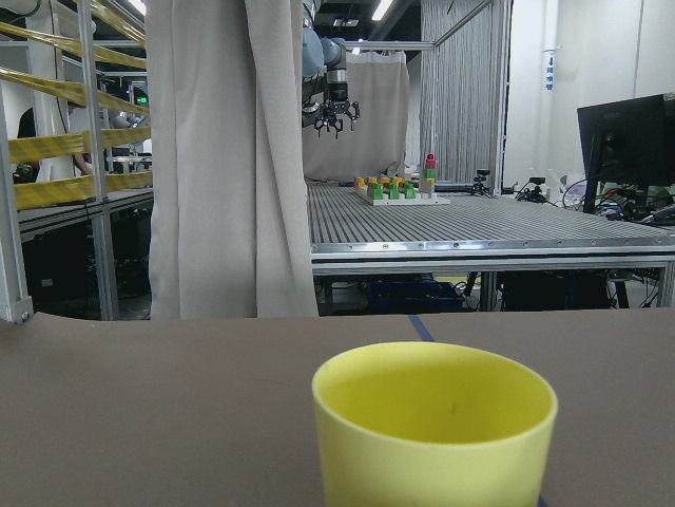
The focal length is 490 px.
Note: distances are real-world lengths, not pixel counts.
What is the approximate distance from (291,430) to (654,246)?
43.70 inches

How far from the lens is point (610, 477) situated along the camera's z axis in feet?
0.81

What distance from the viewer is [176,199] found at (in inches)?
38.36

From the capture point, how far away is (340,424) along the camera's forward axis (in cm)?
13.6

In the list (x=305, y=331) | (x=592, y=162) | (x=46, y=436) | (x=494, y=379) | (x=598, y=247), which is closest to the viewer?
(x=494, y=379)

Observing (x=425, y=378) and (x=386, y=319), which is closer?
(x=425, y=378)

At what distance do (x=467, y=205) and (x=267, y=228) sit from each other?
3.490ft

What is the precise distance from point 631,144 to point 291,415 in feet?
6.40

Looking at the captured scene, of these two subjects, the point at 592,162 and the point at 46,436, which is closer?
the point at 46,436

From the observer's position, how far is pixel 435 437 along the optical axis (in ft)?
0.63

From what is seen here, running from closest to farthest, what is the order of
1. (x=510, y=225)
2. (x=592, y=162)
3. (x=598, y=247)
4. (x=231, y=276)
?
(x=231, y=276) < (x=598, y=247) < (x=510, y=225) < (x=592, y=162)

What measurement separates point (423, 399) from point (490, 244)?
37.92 inches

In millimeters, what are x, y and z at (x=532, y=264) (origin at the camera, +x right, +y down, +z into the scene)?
(431, 18, 1090)

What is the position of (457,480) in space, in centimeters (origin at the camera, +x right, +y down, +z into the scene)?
(3.1, 5.7, 12.6)

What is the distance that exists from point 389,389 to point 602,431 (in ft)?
0.56

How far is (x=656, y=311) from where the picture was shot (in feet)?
1.66

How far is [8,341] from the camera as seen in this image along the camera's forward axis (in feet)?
1.41

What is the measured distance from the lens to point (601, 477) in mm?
245

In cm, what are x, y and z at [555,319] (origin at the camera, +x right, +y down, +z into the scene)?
(21.3, 6.2, 48.2)

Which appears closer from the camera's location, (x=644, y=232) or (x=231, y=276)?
(x=231, y=276)

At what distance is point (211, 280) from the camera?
994 mm

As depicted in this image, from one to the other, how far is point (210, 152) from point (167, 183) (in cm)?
10.8

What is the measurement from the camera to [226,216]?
0.99 metres
